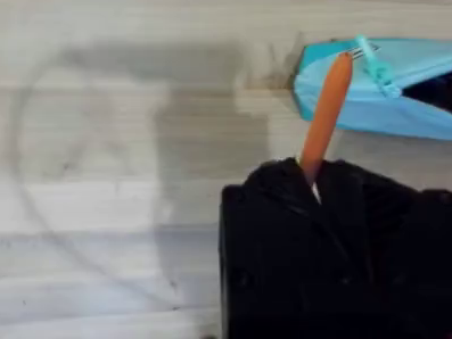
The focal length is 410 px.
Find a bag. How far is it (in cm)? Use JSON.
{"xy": [436, 89], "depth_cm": 40.1}
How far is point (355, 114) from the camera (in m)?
0.39
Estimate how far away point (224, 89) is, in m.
0.42
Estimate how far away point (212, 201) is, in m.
0.43
